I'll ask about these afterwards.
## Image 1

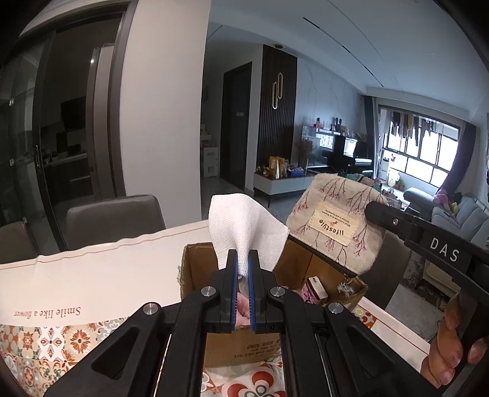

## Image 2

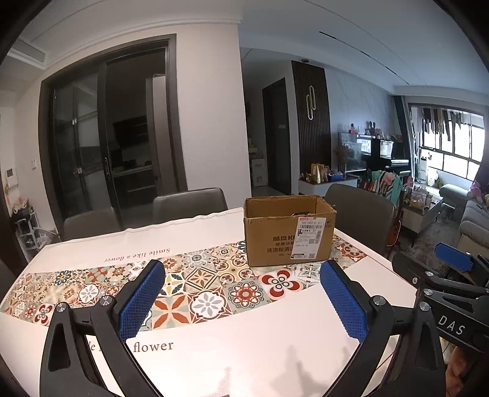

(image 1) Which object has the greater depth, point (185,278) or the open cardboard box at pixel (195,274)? open cardboard box at pixel (195,274)
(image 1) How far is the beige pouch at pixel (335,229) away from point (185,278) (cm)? 18.3
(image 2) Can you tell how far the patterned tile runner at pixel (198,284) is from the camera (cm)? 44.1
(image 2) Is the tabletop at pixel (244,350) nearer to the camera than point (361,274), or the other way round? tabletop at pixel (244,350)
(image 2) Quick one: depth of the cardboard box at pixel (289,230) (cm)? 44.1
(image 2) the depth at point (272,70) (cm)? 261.6
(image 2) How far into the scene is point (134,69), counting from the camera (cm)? 143.6
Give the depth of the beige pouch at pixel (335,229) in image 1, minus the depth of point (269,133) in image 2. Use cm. -337.6
